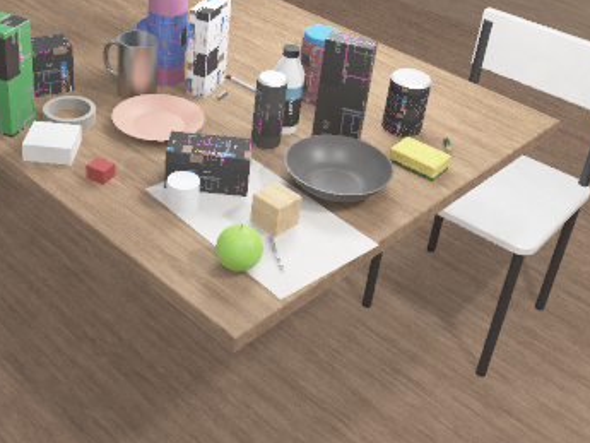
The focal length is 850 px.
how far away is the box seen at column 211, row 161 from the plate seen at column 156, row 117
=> About 26 cm
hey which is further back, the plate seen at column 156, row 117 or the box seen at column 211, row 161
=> The plate
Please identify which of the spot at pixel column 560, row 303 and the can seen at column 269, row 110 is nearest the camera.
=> The can seen at column 269, row 110
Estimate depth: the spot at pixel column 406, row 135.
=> About 158 cm
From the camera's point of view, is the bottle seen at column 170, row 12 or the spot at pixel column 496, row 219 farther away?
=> The spot at pixel column 496, row 219
